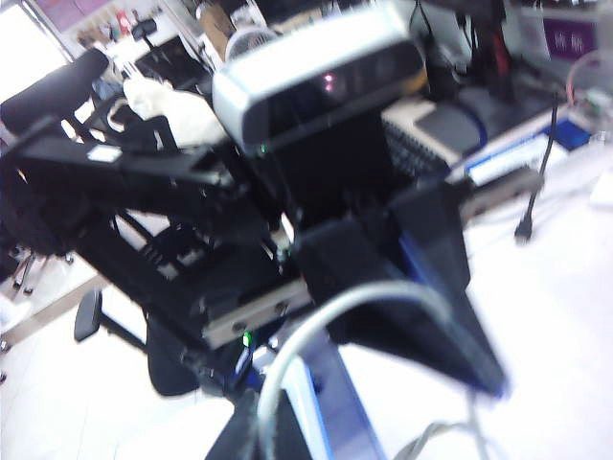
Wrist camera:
### Distance of the point at x=100, y=100 from the lens?
Its depth is about 2466 mm.

### How far does the camera sit from the point at x=361, y=337?
About 181 mm from the camera.

### How far back from the lens is the point at x=206, y=369?
The point at x=206, y=369 sits about 545 mm away.

### between the point at x=187, y=328 and the point at x=53, y=313 which is further from camera
Probably the point at x=53, y=313.

### Depth of the point at x=139, y=195 from the viewer?
It's 349 mm away.

